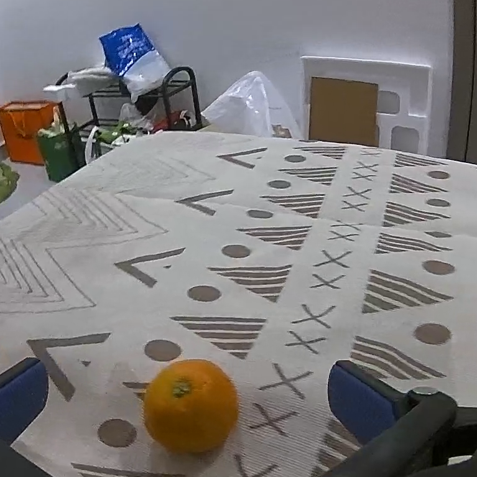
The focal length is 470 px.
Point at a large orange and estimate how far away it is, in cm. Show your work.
Position in the image: (191, 401)
Edges: (144, 406), (237, 406)
Size in the image = 237 − 144 = 93 px
Real size ≈ 3.7 cm
Distance from the camera = focal length × real size ÷ size in the image = 470 × 3.7 ÷ 93 = 18.7 cm
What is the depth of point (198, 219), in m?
0.334
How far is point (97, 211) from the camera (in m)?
0.371
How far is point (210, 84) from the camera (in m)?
1.788
